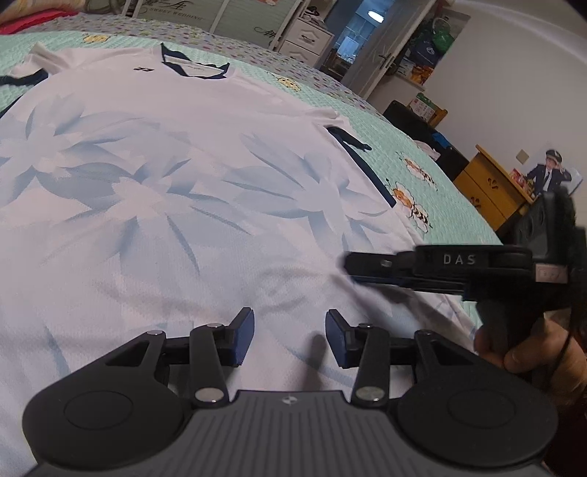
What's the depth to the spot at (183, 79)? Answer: That's 36.9 centimeters.
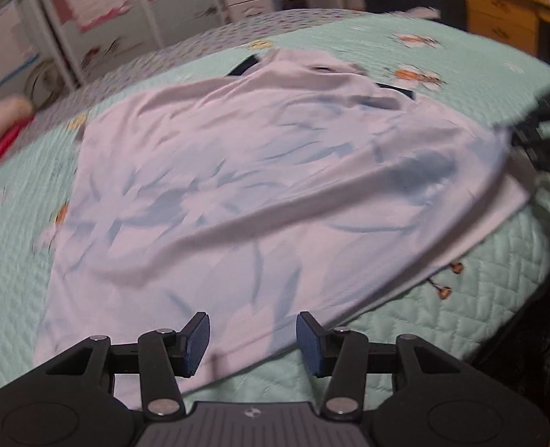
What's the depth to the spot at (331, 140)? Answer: That's 31.5 centimeters.
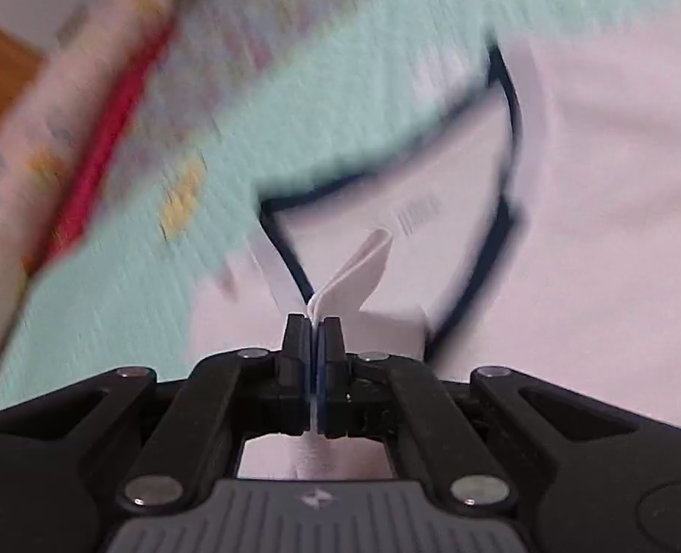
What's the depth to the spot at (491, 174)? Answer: That's 24.7 centimeters.
